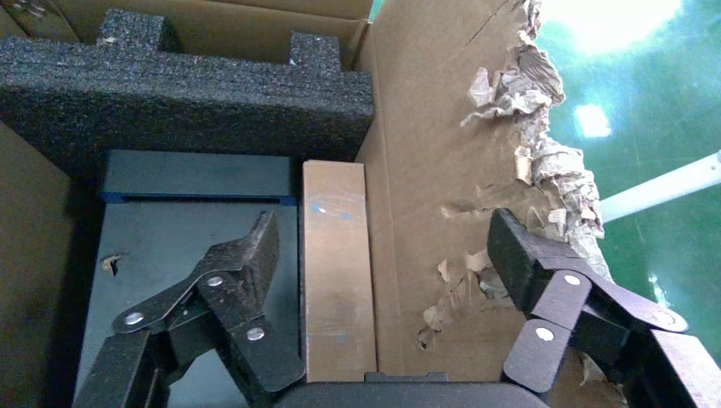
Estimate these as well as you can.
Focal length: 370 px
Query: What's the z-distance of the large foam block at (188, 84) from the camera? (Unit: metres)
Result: The large foam block at (188, 84) sits about 0.270 metres away.
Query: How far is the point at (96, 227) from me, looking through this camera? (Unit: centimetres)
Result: Roughly 39.2 centimetres.
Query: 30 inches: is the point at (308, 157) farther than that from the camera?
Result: nope
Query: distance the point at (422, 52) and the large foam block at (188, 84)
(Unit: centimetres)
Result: I get 17.0 centimetres.
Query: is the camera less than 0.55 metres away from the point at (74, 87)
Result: yep
